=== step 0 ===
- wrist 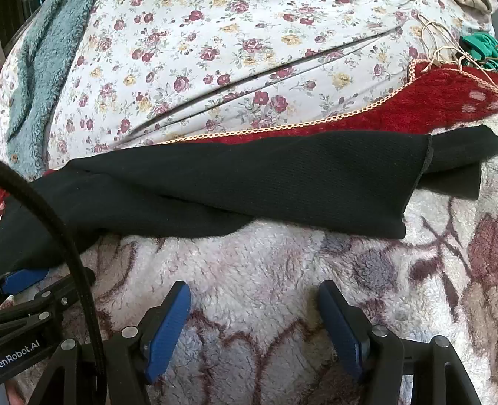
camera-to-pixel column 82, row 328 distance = 11 centimetres
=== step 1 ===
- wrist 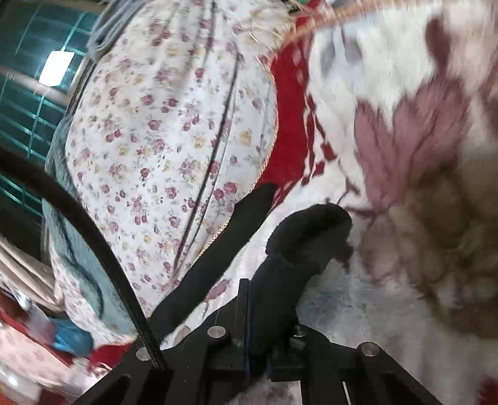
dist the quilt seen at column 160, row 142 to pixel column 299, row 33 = 38 centimetres
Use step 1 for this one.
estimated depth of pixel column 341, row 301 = 15 centimetres
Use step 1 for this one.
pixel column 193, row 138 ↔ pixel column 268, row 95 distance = 17 centimetres
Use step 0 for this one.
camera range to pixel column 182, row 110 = 32 centimetres
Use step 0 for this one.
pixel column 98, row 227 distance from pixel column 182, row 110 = 22 centimetres
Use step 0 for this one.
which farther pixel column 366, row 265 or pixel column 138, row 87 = Pixel column 138, row 87
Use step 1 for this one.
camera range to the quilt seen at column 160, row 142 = 49 centimetres
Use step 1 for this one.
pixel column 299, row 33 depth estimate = 22 centimetres
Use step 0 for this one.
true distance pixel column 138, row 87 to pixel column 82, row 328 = 35 centimetres
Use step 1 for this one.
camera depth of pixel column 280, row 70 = 29 centimetres
